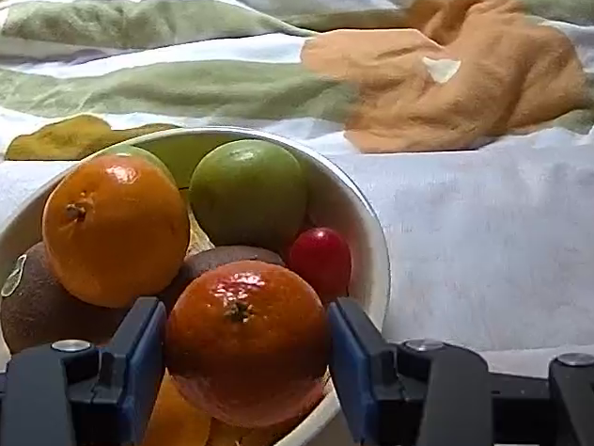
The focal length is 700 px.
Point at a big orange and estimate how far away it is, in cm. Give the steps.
Location: (114, 217)
Endpoints: (116, 154), (116, 306)
Size in the image = 306 − 154 = 152 px
Actual size ≈ 6.1 cm
Distance = focal length × actual size / size in the image = 700 × 6.1 / 152 = 28.1 cm
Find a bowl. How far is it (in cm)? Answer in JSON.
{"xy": [337, 204], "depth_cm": 31.5}
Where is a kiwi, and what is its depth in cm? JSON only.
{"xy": [40, 315], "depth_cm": 29.2}
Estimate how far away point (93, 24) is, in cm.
87.1
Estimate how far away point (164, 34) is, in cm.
83.4
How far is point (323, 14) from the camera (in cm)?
78.3
